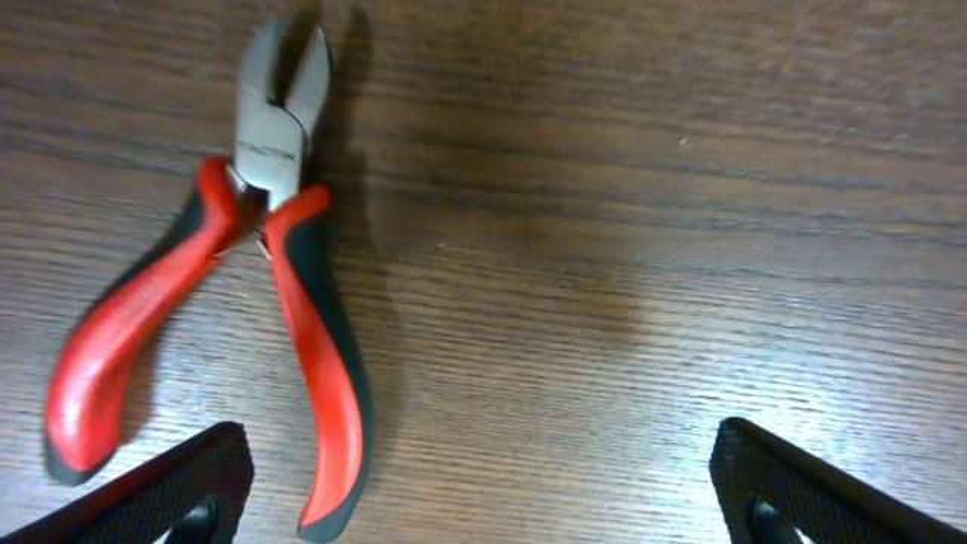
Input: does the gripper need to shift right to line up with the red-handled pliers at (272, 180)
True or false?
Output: false
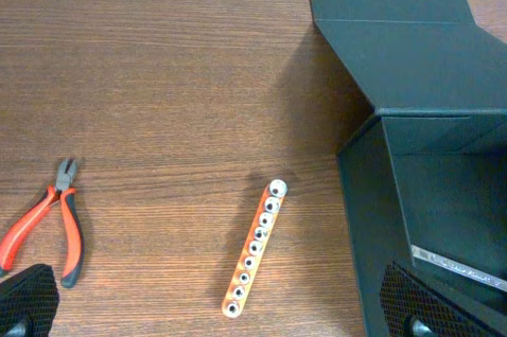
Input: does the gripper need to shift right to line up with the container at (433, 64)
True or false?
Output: true
